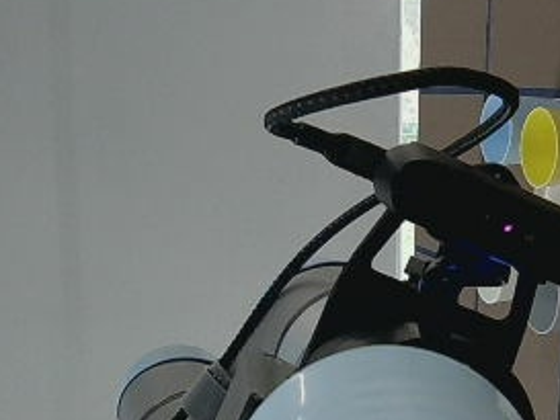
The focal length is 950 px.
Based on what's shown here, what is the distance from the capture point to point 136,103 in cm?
238.4

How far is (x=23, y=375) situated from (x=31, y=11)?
884mm

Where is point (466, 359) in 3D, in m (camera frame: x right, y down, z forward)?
(0.060, 0.048, 0.302)

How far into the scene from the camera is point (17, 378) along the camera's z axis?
94.70 inches

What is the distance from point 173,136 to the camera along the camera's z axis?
2.409m

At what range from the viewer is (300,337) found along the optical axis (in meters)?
0.316

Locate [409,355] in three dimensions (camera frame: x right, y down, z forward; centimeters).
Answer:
(2.5, 2.8, 18.1)

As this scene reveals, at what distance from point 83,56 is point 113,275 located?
535 millimetres

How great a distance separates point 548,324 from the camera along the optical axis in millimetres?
897

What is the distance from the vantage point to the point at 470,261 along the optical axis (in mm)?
324

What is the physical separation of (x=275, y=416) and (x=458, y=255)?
16.5 cm

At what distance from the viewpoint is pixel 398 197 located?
330 millimetres

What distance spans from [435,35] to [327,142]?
1076mm

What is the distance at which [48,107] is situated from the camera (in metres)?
2.347

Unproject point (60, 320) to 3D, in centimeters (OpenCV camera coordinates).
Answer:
(-54.6, 27.8, 240.7)

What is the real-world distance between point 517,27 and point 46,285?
1571 mm

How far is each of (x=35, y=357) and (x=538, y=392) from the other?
1606 mm

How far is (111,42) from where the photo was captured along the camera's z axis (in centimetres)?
236.0
